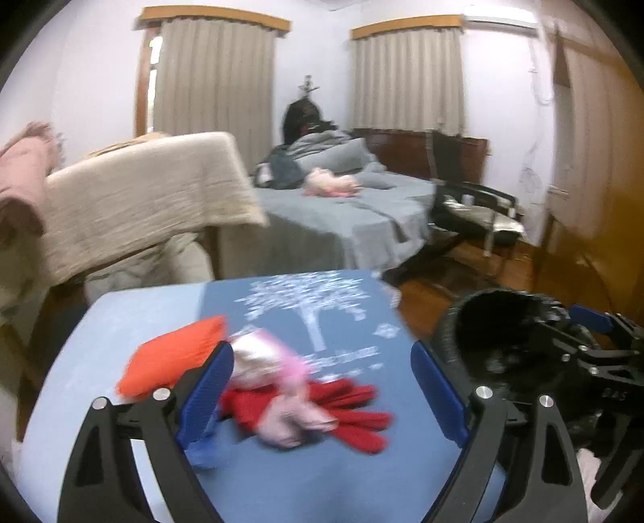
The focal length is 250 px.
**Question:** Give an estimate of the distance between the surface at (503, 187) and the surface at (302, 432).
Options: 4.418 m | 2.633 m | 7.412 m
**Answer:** 2.633 m

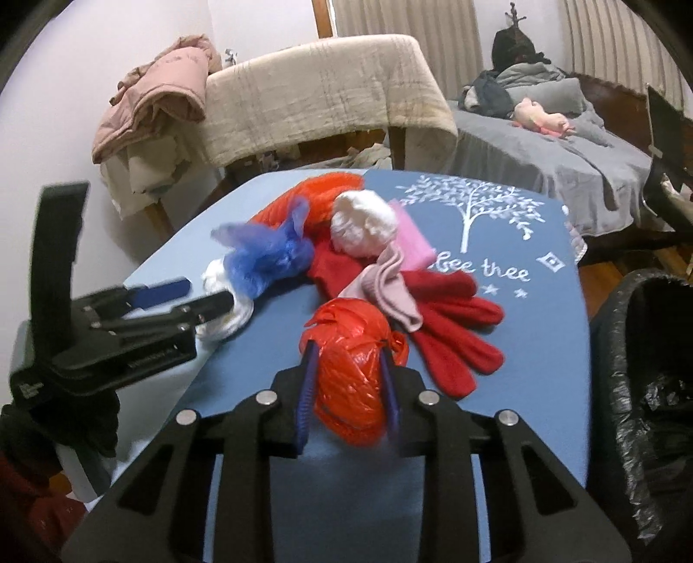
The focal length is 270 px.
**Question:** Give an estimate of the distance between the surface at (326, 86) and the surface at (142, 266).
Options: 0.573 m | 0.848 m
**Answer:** 0.573 m

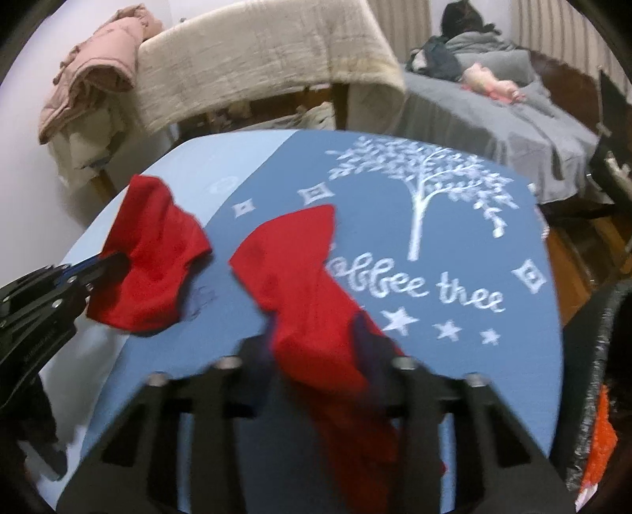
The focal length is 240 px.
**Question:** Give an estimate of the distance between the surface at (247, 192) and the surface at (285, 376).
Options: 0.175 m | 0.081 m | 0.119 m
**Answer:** 0.175 m

